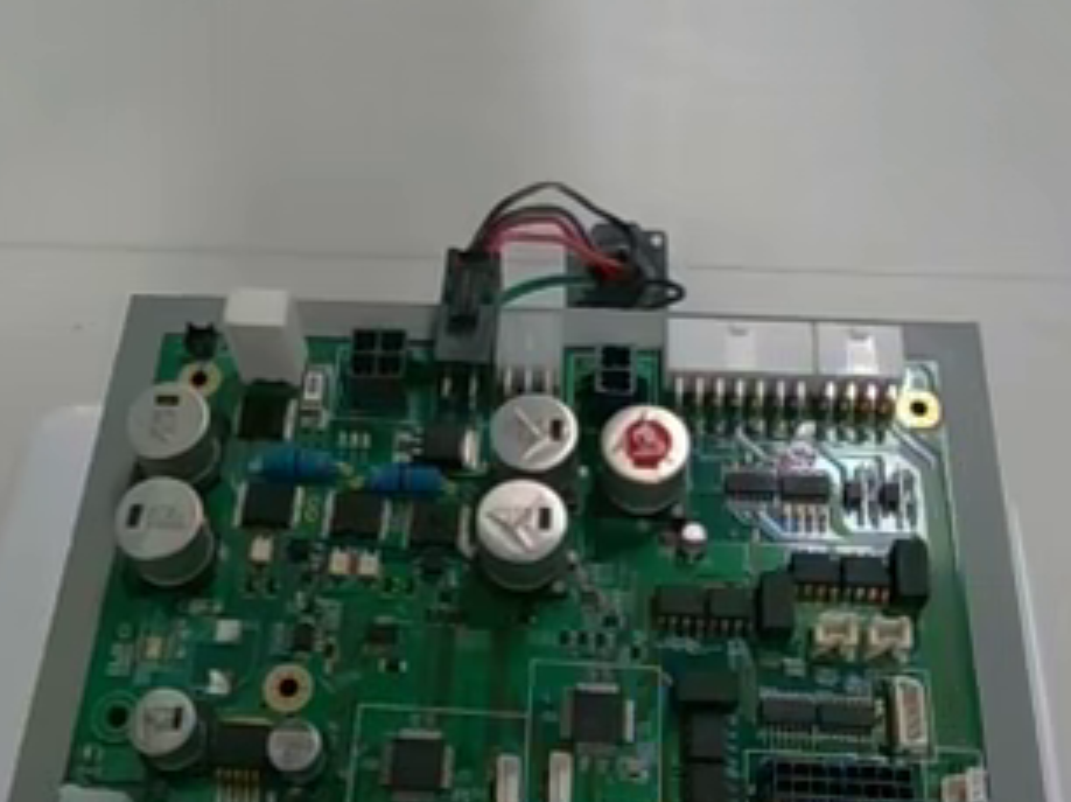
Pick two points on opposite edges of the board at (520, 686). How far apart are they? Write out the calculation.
Real size: about 17.2 cm
Edge pixels: (94, 653), (980, 723)
Size in the image = sqrt((980 - 94)^2 + (723 - 653)^2) = 889 px
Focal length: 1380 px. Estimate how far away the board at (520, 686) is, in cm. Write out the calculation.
Distance = focal length * real size / size in the image = 1380 * 17.2 / 889 = 26.7 cm
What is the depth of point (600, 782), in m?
0.256
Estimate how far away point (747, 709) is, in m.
0.261
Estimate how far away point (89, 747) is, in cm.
26.6
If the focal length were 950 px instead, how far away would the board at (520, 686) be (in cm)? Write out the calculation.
Distance = focal length * real size / size in the image = 950 * 17.2 / 889 = 18.4 cm
